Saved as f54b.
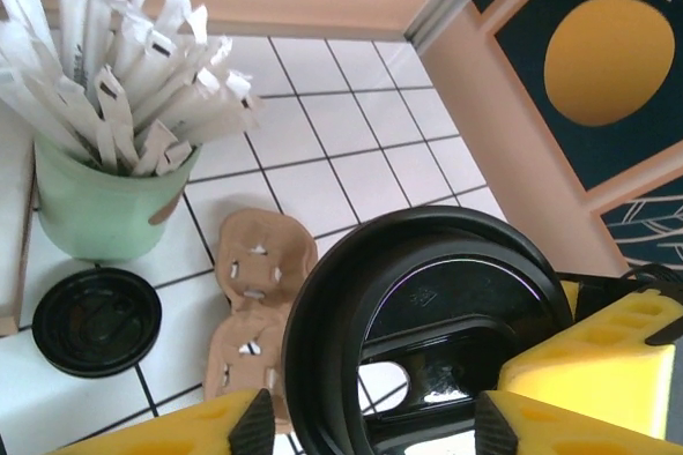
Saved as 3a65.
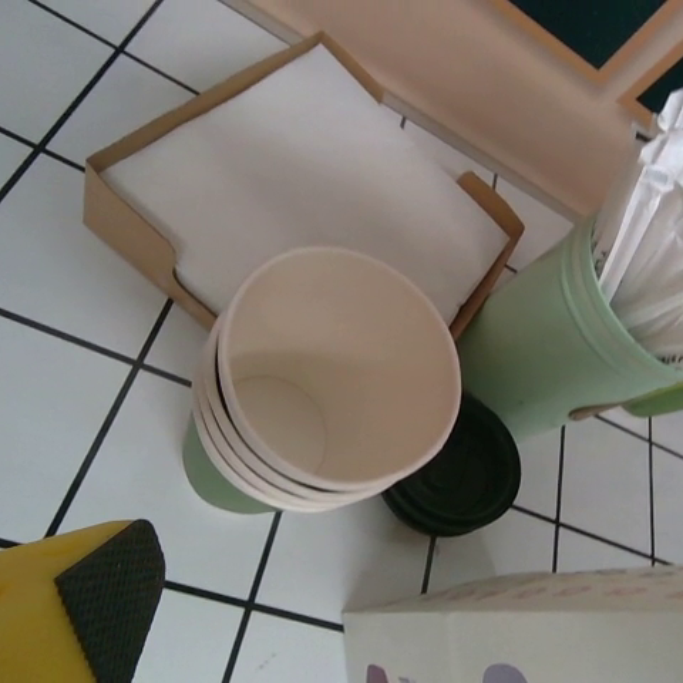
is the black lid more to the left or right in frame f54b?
left
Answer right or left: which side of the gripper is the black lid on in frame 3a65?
right
